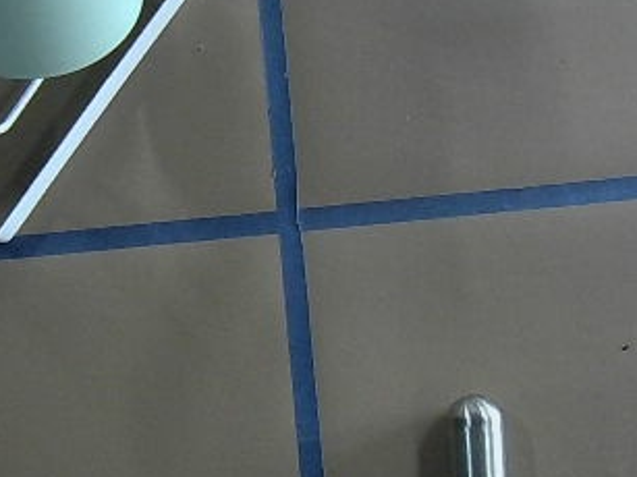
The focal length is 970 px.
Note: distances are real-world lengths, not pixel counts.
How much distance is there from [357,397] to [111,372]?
10.5 cm

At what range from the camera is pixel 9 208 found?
420mm

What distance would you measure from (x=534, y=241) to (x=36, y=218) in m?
0.21

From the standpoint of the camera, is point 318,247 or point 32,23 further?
point 318,247

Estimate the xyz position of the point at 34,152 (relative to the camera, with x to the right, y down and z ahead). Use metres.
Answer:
(-0.121, -0.037, 0.421)

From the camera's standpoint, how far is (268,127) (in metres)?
0.42

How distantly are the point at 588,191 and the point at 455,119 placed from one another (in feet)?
0.21

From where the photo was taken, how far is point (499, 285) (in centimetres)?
40.3

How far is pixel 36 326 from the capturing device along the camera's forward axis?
0.41 meters

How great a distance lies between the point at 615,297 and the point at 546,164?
63mm

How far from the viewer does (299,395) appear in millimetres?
404

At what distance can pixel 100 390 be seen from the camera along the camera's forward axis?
410mm

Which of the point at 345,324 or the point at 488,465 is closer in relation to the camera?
the point at 488,465

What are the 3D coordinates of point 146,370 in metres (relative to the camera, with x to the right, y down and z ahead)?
(-0.073, 0.056, 0.409)

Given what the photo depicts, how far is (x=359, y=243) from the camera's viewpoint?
409 mm

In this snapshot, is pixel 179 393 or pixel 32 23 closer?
pixel 32 23

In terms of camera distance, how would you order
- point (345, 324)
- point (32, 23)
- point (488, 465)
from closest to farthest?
1. point (32, 23)
2. point (488, 465)
3. point (345, 324)

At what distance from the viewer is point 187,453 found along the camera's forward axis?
1.328 ft

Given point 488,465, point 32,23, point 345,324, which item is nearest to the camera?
point 32,23

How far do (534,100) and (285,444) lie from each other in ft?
0.59

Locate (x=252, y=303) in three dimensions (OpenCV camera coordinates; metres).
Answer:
(-0.028, 0.028, 0.409)

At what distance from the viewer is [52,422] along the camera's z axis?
0.41 m
